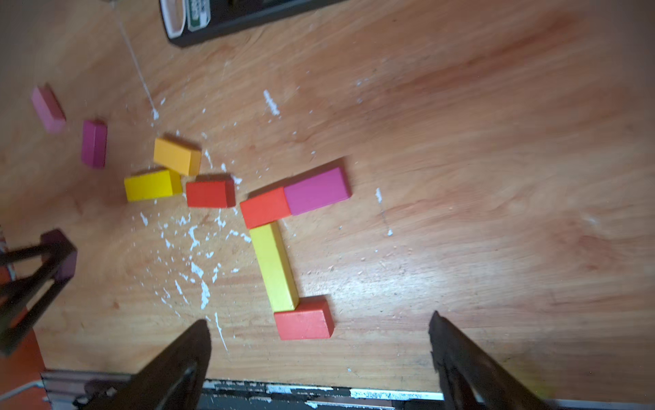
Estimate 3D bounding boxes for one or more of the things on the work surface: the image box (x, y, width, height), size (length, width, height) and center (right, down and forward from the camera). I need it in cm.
red block: [186, 179, 50, 29]; [5.9, 2.8, 1.5]; [-13.6, -1.3, 26.7] cm

